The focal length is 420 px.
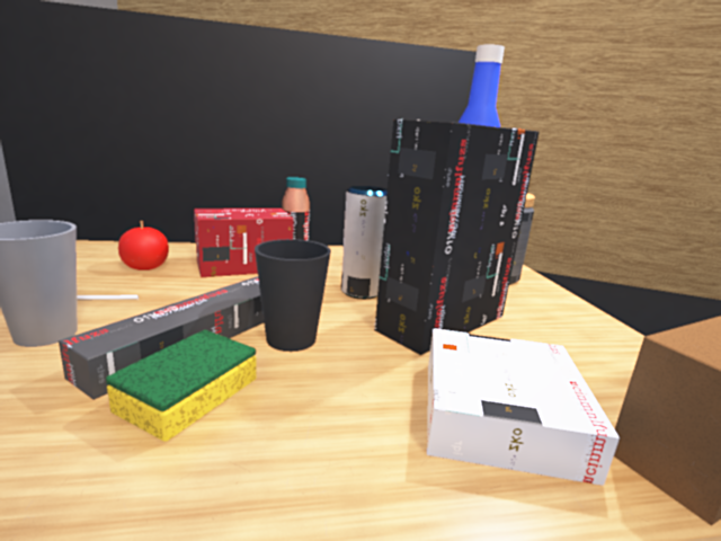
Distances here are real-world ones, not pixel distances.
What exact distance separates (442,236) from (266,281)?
159mm

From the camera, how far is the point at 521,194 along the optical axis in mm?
450

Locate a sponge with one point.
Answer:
(180, 383)

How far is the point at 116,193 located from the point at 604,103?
8.557ft

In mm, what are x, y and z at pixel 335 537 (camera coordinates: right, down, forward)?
(-13, 138, 220)

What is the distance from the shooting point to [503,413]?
0.27 meters

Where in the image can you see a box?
(157,334)

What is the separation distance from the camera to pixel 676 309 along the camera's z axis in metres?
2.33

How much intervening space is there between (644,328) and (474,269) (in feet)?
6.82

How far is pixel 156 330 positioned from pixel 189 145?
2.078 feet

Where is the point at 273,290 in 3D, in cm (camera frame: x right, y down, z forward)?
(-7.6, 1.7, 37.0)

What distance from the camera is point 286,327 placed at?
0.38 meters

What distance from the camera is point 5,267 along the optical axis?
1.109 ft

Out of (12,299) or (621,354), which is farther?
(621,354)

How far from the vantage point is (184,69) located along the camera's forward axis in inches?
32.33

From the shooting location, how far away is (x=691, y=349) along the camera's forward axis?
0.25 metres

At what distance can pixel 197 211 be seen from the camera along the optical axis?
1.889 ft

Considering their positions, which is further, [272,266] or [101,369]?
[272,266]
